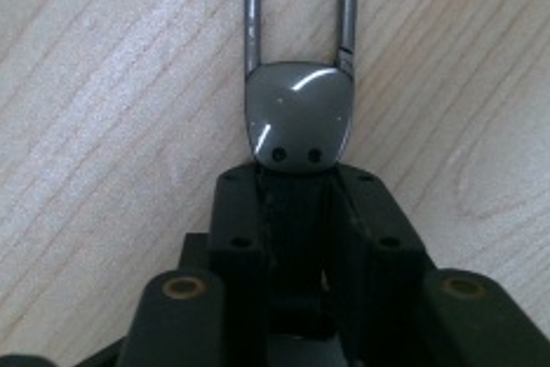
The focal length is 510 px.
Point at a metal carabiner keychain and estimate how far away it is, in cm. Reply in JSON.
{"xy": [299, 90], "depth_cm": 8.3}
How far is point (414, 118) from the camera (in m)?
0.105
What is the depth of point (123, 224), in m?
0.112
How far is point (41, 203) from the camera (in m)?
0.111
